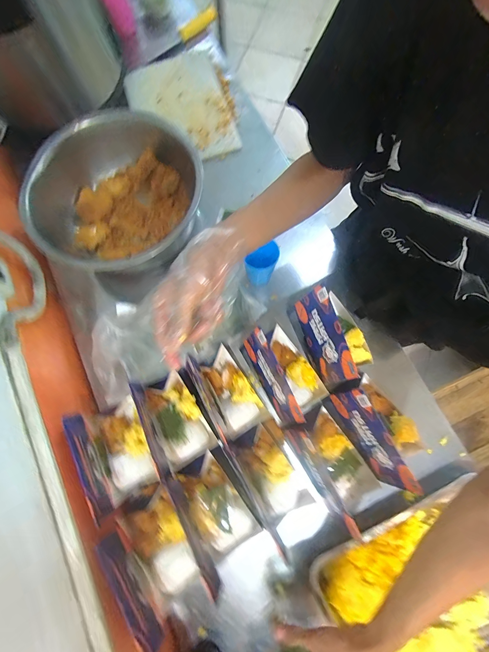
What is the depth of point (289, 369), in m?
0.49
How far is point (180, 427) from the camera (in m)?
0.54
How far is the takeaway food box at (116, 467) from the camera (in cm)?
54.2
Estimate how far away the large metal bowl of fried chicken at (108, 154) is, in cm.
64.2
